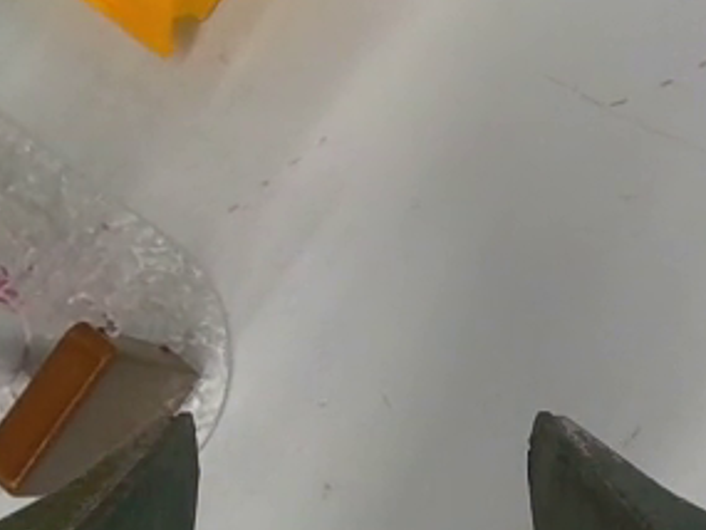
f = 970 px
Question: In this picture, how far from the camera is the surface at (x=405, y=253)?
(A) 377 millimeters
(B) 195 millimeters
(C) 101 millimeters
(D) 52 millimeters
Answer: A

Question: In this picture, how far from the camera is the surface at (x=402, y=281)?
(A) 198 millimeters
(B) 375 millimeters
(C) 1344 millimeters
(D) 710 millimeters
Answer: B

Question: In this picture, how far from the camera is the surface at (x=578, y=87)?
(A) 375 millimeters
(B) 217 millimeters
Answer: A

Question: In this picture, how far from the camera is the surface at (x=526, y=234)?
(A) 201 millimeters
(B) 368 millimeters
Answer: B

